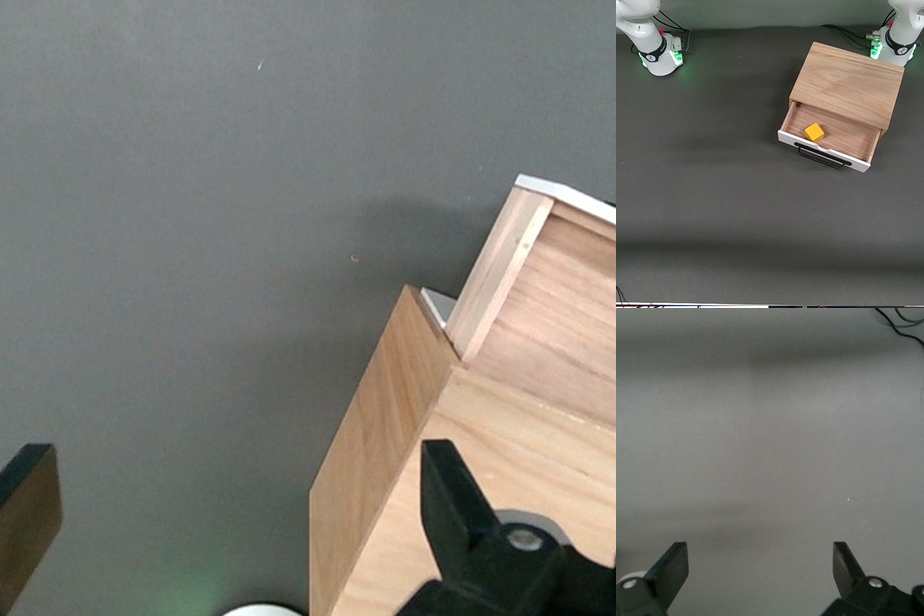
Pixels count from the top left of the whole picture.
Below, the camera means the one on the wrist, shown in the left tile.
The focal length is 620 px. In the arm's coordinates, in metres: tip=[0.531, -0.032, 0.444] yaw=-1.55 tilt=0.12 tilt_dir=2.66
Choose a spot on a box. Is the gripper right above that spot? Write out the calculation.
Box: pixel (396, 451)
Where the gripper would land: (297, 222)
Offset right in the image ~ 0.076 m
Offset up in the image ~ -0.144 m
Image right, in the arm's axes = (cos(yaw), sin(yaw)) = (cos(-1.55), sin(-1.55)) = (0.021, -1.000)
Image up, in the arm's axes = (-sin(yaw), cos(yaw)) = (1.000, 0.021)
Move = offset right * image right + offset up * image up = 0.076 * (0.021, -1.000) + (-0.144) * (1.000, 0.021) = (-0.142, -0.079) m
Target = tip + move = (0.531, -0.032) + (-0.142, -0.079) = (0.389, -0.111) m
Length of the move = sqrt((-0.142)**2 + (-0.079)**2) = 0.162 m
Lined up (within 0.02 m)? 0.162 >= 0.02, so no
